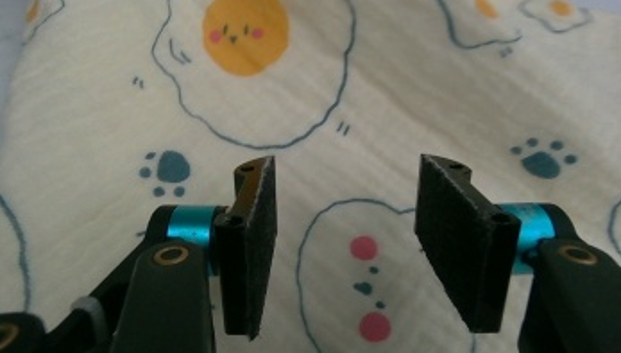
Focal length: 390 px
Q: The cloth at <305, 67> is less than 30 cm from camera, true? Reply YES or NO.
A: YES
Q: Please determine how far apart the spot at pixel <394, 344> and the cloth at <305, 67> are.
A: About 10.5 cm.
Q: Estimate the distance between the camera and the spot at pixel <208, 67>.
A: About 15.3 cm.
Q: Verify: the spot at pixel <459, 244> has smaller depth from the camera than the spot at pixel <364, 58>. Reply YES or NO.
A: YES
Q: How far is the spot at pixel <183, 137> from me, looking through this camera?
A: The spot at pixel <183, 137> sits about 13.5 cm away.
Q: Estimate, in the real 3D scene, the distance from the spot at pixel <183, 137> to the spot at pixel <577, 163>.
A: That's roughly 13.9 cm.
